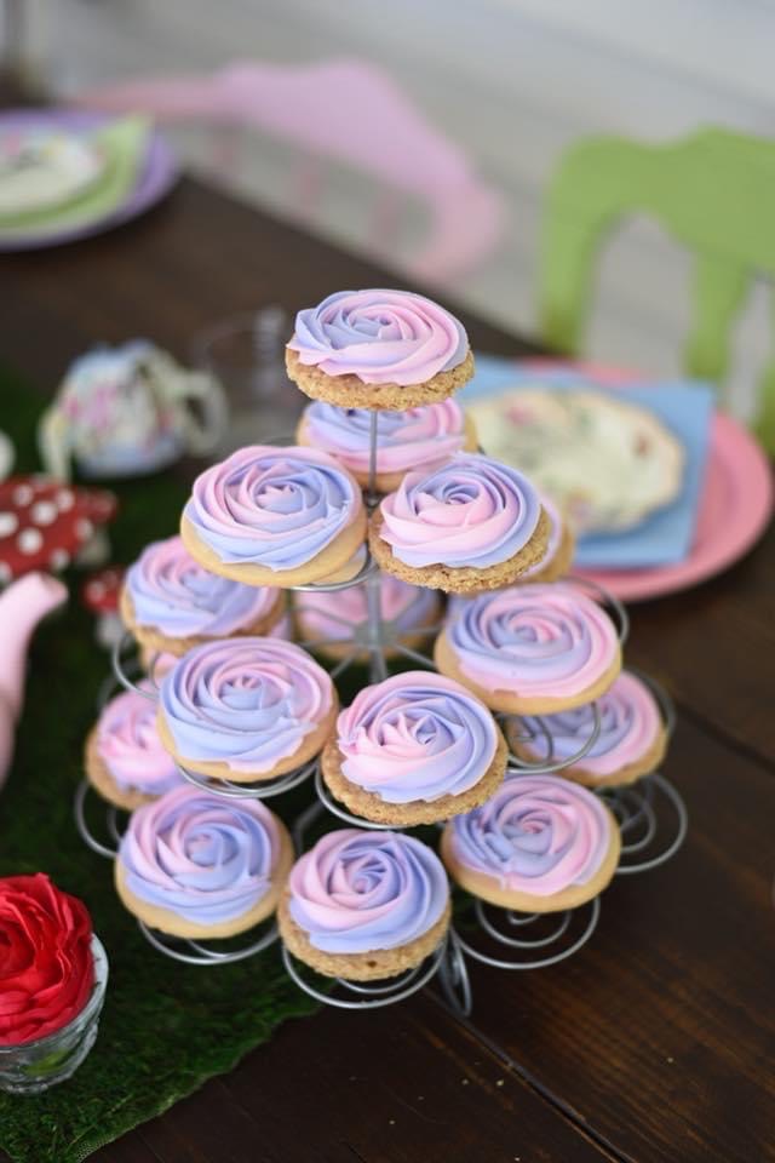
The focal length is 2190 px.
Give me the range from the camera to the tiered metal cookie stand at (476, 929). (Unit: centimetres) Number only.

93.4

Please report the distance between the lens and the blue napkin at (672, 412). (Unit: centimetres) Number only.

124.1

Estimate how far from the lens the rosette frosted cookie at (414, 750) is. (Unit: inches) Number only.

32.3

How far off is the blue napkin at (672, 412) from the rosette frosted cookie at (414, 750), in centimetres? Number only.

47.4

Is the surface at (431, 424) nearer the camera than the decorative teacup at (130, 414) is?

Yes.

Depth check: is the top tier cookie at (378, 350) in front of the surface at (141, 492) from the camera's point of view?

Yes.

